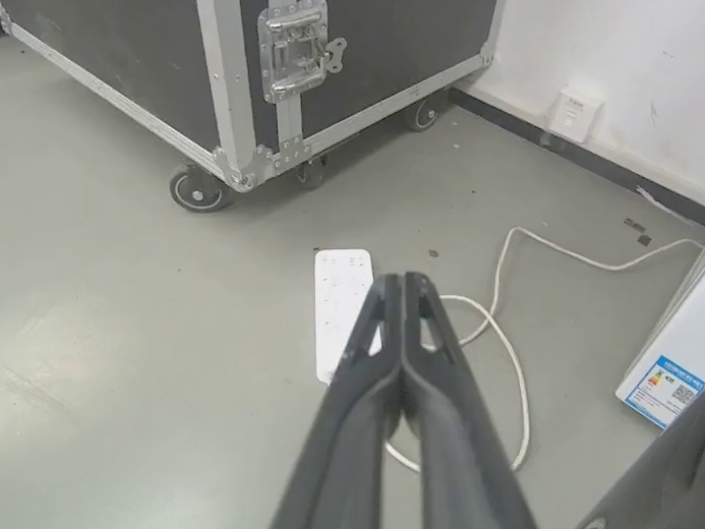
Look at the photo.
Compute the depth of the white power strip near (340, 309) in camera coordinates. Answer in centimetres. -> 77.0 cm
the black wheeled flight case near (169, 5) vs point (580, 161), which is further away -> point (580, 161)
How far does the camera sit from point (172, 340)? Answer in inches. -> 30.1 in
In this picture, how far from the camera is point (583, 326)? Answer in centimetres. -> 78.0 cm
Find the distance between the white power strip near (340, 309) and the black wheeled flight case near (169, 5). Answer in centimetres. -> 47.3 cm
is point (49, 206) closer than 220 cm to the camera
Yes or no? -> yes
